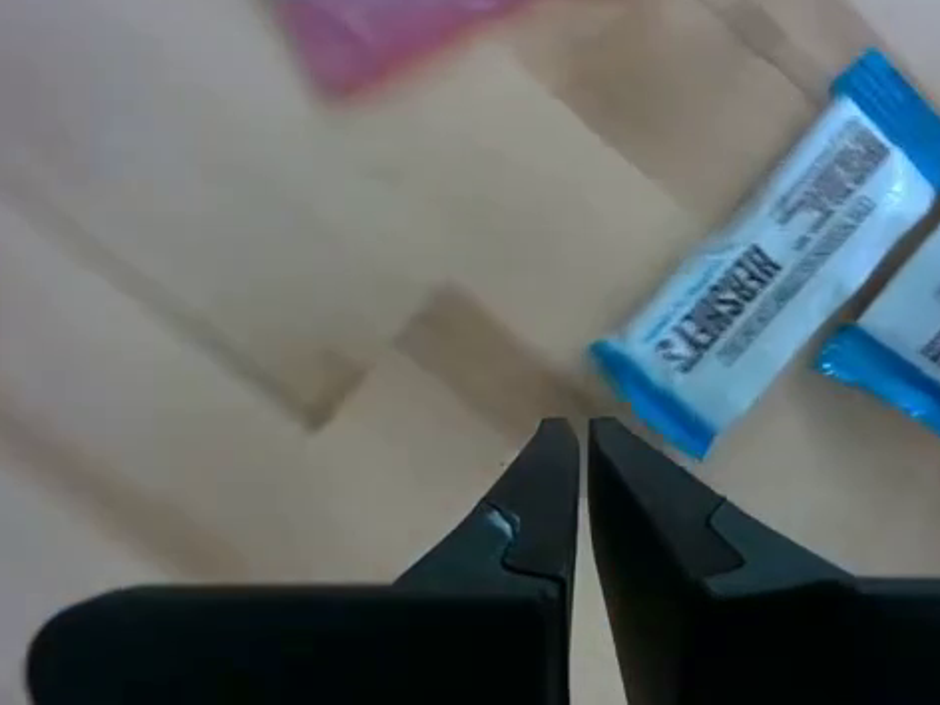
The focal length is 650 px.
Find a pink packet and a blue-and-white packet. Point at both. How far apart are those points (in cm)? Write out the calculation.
Pink packet: pixel (361, 28), depth ≈ 13.2 cm
Blue-and-white packet: pixel (771, 275), depth ≈ 13.4 cm
Offset across the image ≈ 9.8 cm
Depth offset = 13.4 - 13.2 = 0.2 cm
Straight-line distance = √(offset across the image² + depth offset²) = √(9.8² + 0.2²) = 9.8 cm
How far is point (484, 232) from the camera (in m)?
0.139
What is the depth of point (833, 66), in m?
0.142
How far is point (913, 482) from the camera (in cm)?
15.3
